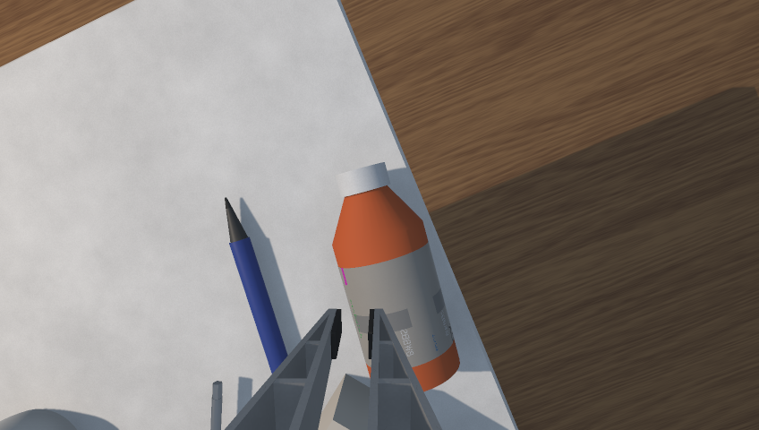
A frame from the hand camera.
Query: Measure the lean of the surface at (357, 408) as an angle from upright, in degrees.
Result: 0
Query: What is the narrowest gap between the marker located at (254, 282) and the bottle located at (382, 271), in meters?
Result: 0.057
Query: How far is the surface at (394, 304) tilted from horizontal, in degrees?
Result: 3
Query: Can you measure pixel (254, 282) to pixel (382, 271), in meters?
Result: 0.096
